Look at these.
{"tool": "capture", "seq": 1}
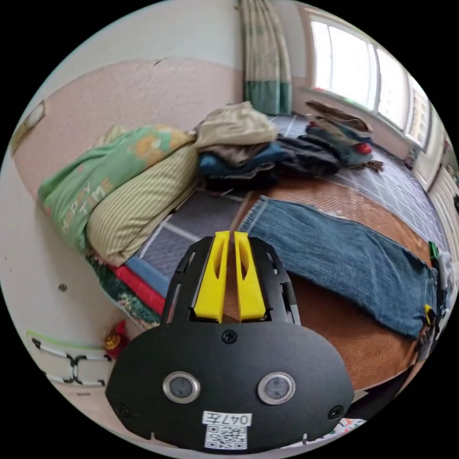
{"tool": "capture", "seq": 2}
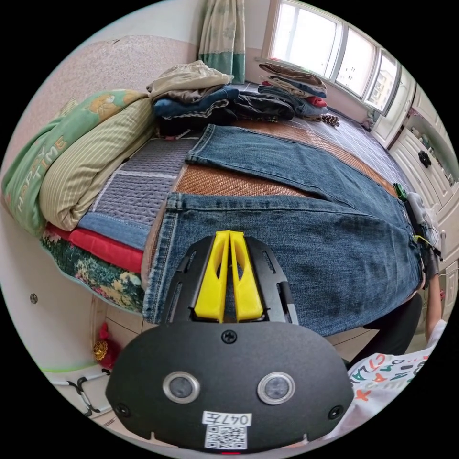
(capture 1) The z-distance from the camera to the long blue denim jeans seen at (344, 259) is 13.4 inches.
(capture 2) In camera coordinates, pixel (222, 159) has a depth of 14.0 inches.
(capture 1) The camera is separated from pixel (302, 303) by 11.9 inches.
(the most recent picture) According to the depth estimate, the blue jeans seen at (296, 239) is 10.1 inches from the camera.
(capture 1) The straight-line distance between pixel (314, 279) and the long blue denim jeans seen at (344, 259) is 5.8 inches.
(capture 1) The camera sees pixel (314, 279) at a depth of 12.5 inches.
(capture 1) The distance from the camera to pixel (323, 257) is 13.9 inches.
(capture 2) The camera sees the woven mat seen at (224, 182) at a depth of 12.9 inches.
